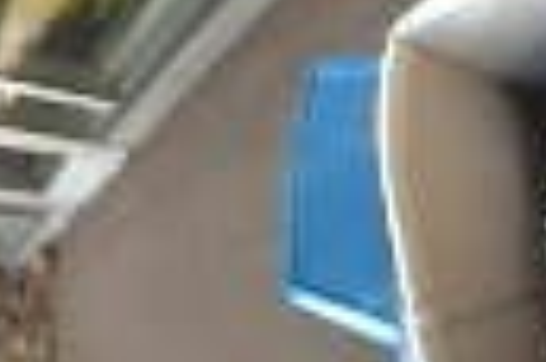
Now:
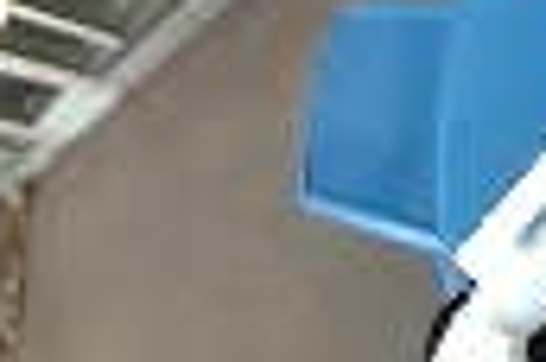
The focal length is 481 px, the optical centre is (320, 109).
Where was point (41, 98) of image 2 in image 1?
[48, 167]
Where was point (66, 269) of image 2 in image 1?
[90, 334]
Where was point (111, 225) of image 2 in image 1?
[127, 289]
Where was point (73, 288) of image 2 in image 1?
[98, 353]
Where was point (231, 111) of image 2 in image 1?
[231, 169]
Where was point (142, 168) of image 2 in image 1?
[152, 230]
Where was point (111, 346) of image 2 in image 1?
out of view
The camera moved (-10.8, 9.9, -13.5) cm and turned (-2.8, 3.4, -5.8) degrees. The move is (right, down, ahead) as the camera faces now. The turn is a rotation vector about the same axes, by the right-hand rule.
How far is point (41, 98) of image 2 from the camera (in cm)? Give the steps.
Same point in image 1: (48, 167)
Lens distortion: too large to triangulate
Depth ≈ 283.7 cm
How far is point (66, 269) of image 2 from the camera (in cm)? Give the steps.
Same point in image 1: (90, 334)
Lens distortion: too large to triangulate
Depth ≈ 281.7 cm
